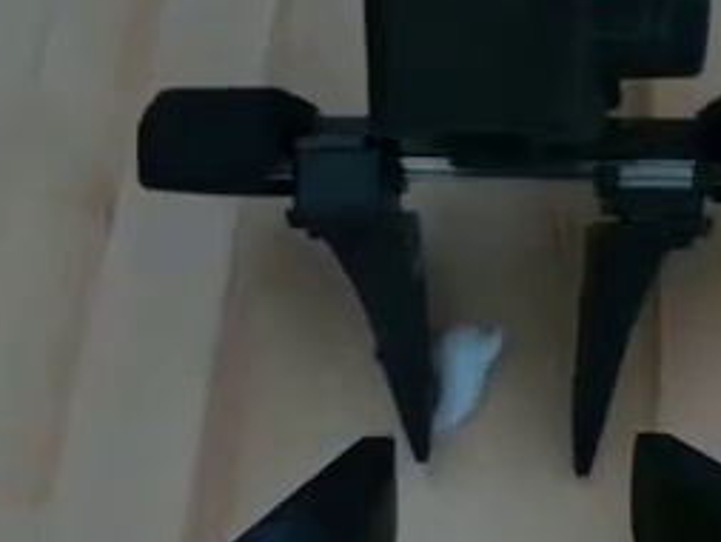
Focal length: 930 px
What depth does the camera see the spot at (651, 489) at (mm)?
92mm
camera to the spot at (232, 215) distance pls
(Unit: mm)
319mm
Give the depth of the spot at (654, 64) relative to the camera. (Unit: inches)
8.0in
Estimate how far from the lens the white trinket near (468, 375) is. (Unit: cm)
27.6cm
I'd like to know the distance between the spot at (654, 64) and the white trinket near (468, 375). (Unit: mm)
111mm
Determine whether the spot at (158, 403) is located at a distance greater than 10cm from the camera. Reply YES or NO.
YES
